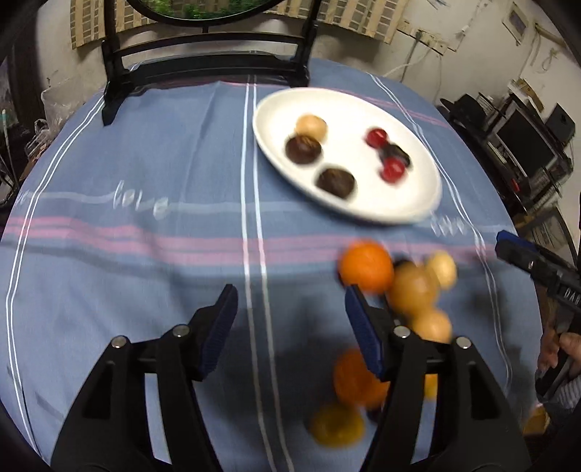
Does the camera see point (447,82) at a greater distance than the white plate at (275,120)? Yes
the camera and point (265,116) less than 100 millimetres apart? No
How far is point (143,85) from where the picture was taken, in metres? Approx. 0.273 metres
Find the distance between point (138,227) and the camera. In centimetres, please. Approx. 16.7 centimetres
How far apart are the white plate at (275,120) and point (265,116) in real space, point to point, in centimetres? Approx. 1.8 centimetres
